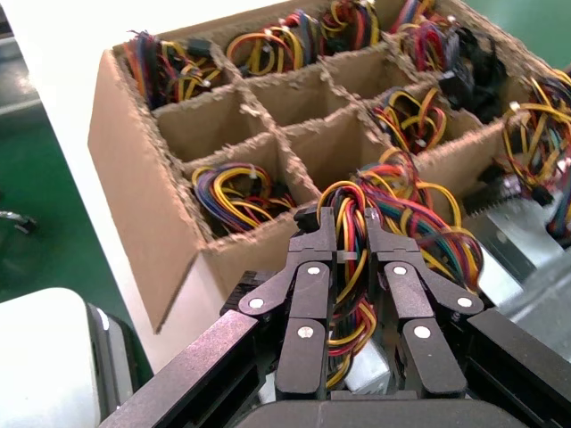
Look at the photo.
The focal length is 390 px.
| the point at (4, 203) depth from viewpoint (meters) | 1.50 |
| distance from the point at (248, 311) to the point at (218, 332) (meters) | 0.01 |
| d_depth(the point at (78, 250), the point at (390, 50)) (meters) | 0.96 |
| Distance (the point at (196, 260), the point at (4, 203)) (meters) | 1.54 |
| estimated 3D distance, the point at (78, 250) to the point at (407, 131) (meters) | 1.31 |
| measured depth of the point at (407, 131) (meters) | 0.40 |
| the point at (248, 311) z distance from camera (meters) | 0.10 |
